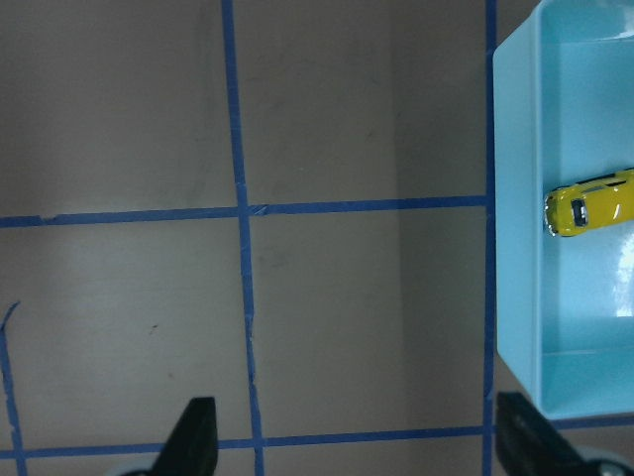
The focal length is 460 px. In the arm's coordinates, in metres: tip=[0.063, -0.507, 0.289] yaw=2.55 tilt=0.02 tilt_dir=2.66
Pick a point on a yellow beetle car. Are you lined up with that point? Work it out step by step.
Yellow beetle car: pixel (597, 202)
Spot straight below the gripper: (328, 270)
Gap right in the picture ≈ 0.243 m
Gap up in the picture ≈ 0.063 m
Picture right, in the arm's axes = (cos(yaw), sin(yaw)) = (cos(2.55), sin(2.55)) = (-0.830, 0.558)
Picture up, in the arm's axes = (-sin(yaw), cos(yaw)) = (-0.558, -0.830)
Move = gap right × picture right + gap up × picture up = 0.243 × (-0.830, 0.558) + 0.063 × (-0.558, -0.830) = (-0.237, 0.083) m
Goal = tip + move = (0.063, -0.507) + (-0.237, 0.083) = (-0.174, -0.424) m
Distance to move = √((-0.237)² + 0.083²) = 0.251 m
Lined up (within 0.02 m)? 0.251 ≥ 0.02, so no
